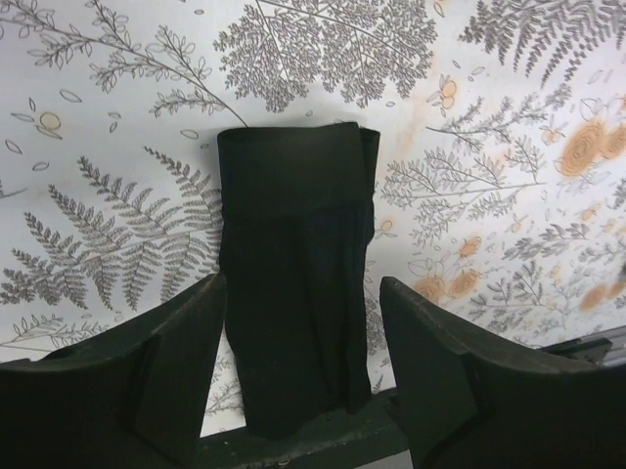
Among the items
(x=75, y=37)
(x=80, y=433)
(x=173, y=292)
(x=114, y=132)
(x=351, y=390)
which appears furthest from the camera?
(x=351, y=390)

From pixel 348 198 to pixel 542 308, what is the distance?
0.312 meters

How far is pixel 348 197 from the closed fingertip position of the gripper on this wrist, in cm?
7.8

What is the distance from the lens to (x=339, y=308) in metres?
0.247

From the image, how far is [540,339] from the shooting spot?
43.6 centimetres

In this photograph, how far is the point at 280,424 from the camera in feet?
0.935

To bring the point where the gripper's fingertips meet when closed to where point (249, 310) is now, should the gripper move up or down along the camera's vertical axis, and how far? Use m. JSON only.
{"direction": "down", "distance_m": 0.026}

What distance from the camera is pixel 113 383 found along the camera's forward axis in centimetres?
6.5

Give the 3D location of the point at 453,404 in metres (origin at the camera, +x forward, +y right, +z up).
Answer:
(0.077, 0.030, -0.034)

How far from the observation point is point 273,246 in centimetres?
21.2

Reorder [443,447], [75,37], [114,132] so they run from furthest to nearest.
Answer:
[114,132]
[75,37]
[443,447]

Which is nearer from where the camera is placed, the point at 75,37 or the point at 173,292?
the point at 75,37

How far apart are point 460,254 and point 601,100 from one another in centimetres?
15.3

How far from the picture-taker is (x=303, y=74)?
0.195m

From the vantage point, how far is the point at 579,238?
14.33 inches

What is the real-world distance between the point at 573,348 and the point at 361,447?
29.9cm

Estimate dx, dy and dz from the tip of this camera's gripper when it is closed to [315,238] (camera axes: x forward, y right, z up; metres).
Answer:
(0.066, 0.007, 0.018)

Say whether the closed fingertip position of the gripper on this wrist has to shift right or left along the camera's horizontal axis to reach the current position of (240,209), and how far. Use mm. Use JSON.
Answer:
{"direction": "left", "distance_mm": 31}

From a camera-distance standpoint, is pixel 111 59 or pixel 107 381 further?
pixel 111 59

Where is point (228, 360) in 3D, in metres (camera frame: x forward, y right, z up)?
(0.271, -0.054, -0.086)

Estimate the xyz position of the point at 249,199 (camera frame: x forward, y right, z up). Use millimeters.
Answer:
(185, -27, 18)

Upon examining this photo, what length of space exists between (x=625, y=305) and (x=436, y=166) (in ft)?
1.331

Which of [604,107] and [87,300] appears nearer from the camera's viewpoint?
[87,300]

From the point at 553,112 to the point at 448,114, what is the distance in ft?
0.310

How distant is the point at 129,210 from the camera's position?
195 millimetres

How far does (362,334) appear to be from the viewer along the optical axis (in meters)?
0.262

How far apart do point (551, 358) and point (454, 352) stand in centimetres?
1.8
